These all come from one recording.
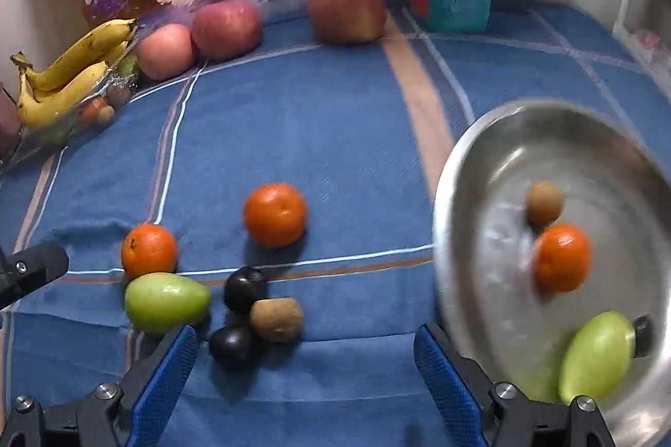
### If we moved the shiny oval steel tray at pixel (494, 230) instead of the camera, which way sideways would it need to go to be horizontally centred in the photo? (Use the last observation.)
Left.

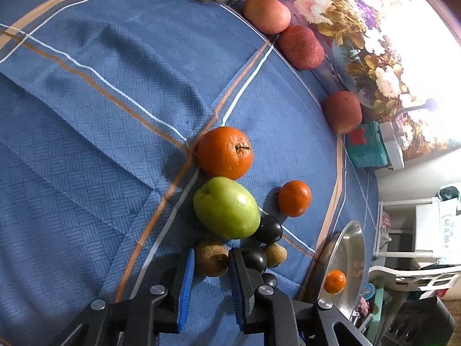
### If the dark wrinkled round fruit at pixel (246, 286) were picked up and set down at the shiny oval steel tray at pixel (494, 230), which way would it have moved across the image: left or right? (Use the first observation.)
Right.

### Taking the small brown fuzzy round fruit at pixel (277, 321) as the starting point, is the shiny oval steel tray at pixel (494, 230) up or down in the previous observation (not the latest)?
Up.

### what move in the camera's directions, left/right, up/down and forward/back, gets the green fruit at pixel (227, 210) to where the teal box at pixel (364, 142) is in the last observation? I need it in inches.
Right by 11.9 inches, up by 4.8 inches, forward by 6.7 inches.

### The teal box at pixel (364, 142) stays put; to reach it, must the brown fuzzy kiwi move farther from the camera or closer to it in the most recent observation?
Farther.

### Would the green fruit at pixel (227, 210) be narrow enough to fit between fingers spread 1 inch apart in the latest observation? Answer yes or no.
No.

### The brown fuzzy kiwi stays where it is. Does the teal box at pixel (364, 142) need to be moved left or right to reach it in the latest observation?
Left.

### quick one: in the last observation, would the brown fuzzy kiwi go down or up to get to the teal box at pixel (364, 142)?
Up.

